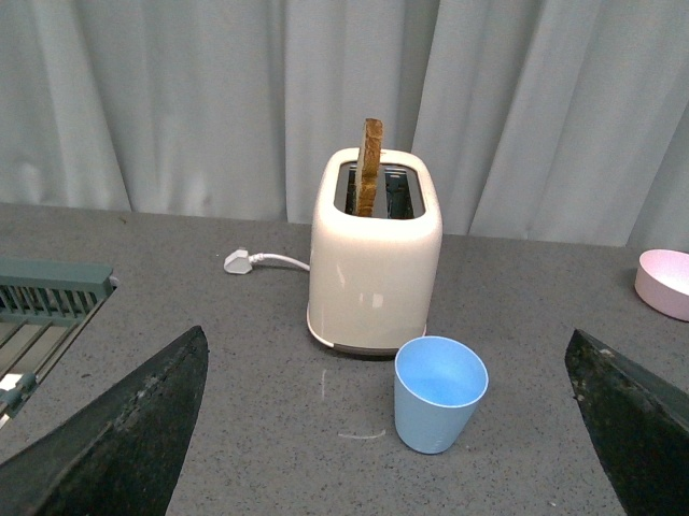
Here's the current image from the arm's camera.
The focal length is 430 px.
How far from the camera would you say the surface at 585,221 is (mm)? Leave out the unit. 698
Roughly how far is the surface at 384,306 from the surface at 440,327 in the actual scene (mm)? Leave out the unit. 132
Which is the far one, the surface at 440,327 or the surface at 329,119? surface at 329,119
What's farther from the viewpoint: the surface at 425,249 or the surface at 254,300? surface at 254,300
